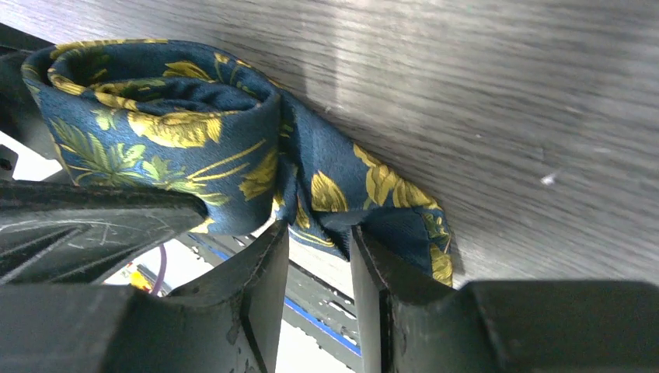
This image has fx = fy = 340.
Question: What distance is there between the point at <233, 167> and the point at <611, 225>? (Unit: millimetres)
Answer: 104 mm

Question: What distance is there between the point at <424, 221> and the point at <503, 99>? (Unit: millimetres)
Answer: 47 mm

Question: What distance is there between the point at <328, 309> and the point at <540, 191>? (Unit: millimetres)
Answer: 176 mm

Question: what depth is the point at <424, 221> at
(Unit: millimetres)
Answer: 113 mm

